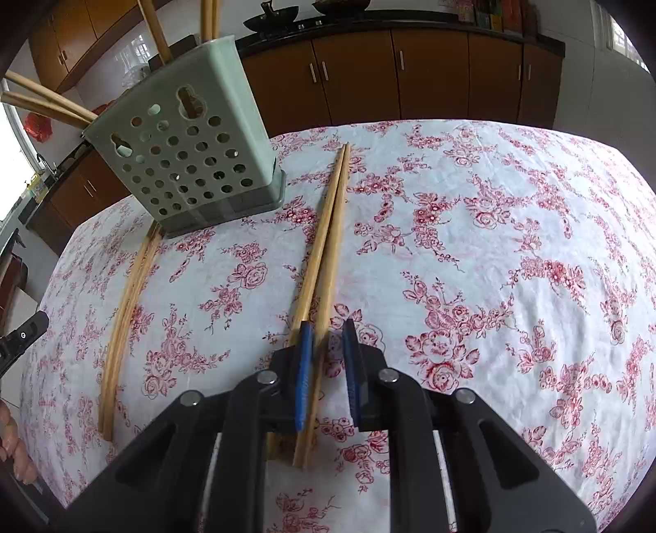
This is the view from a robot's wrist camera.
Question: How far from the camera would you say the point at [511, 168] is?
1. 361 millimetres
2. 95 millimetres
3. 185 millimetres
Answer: 3

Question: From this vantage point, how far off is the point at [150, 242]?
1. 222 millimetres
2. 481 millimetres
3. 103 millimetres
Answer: 1

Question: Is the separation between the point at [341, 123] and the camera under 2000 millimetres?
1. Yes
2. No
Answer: 1

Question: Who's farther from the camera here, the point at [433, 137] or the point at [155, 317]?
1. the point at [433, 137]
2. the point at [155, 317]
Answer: 1

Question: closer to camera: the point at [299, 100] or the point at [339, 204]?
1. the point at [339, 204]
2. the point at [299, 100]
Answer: 1

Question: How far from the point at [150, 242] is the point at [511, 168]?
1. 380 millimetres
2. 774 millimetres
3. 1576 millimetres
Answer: 1

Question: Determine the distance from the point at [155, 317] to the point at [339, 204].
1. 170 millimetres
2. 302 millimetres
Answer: 1

